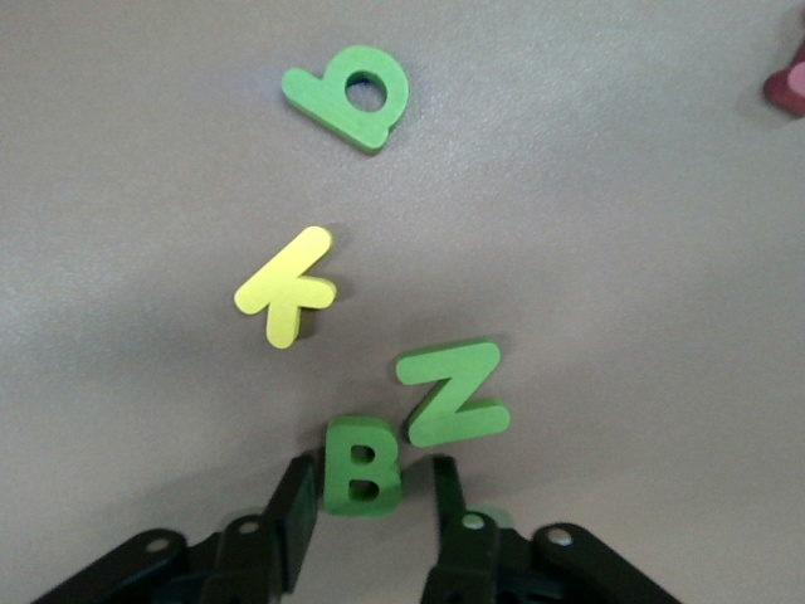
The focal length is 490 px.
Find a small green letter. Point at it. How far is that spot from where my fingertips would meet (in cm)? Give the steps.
Where the fingertips would meet: pixel (373, 481), depth ≈ 16.4 cm
Small green letter: pixel (320, 100), depth ≈ 13.2 cm
Forward = object depth - fingertip depth = 13.2 - 16.4 = -3.2 cm
Right of the fingertips ≈ -1.2 cm
Down from the fingertips ≈ -11.5 cm
Straight-line distance = √(forward² + right² + down²) = √((-3.2)² + (-1.2)² + (-11.5)²) = 12.0 cm
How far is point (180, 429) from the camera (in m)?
0.15
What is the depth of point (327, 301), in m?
0.14
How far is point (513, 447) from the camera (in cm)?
15.8
